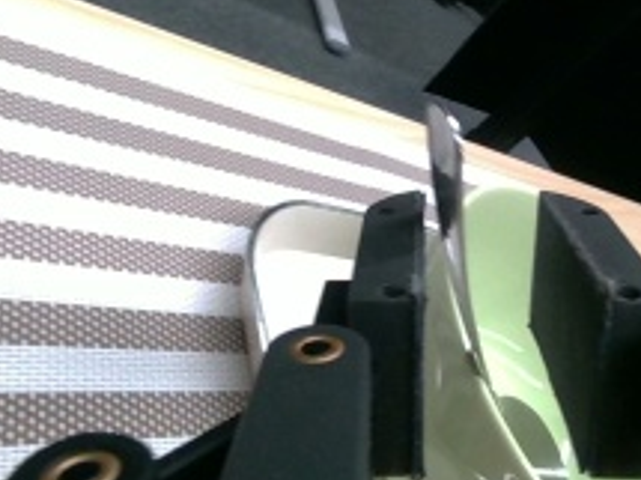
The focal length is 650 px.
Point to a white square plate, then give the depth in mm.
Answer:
(278, 240), 213 mm

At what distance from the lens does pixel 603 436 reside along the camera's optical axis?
7.8 centimetres

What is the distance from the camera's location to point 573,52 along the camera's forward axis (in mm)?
1447

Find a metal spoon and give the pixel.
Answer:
[442,162]

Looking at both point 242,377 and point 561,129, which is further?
point 561,129

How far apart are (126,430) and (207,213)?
0.248 ft

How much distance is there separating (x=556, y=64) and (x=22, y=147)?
4.938ft

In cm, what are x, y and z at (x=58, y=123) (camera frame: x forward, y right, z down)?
(20.3, -7.6, -3.5)

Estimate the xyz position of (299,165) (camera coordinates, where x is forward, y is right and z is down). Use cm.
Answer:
(25.7, -0.7, -2.9)

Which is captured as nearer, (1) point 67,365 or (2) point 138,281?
(1) point 67,365

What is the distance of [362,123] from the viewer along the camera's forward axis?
0.304 m

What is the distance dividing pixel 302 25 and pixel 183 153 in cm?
168.0

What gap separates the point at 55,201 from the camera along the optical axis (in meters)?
0.187

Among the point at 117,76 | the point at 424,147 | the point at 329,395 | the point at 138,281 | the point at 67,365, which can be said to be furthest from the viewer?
the point at 424,147

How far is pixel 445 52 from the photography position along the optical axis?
2.321 m

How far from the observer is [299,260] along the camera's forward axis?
0.729ft

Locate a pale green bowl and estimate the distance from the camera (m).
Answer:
[508,338], 0.229 m

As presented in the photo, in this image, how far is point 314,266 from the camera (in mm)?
225

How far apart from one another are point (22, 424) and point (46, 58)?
0.386ft

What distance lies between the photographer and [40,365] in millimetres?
161
